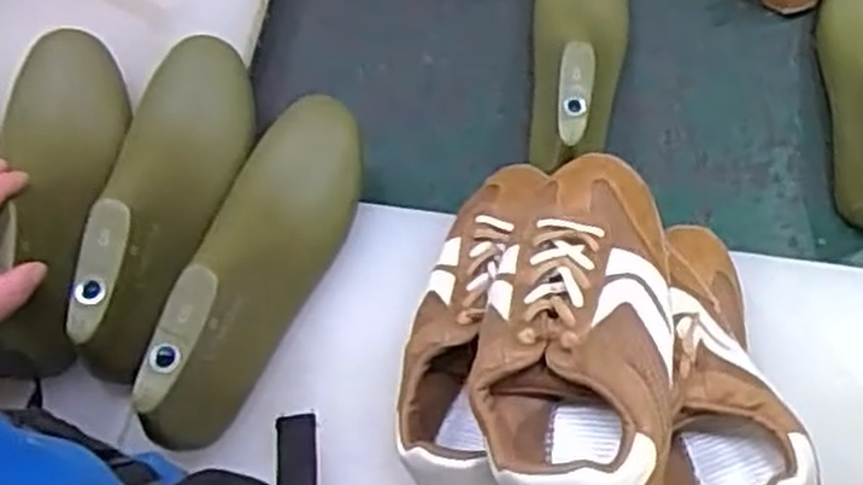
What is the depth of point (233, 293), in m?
0.54
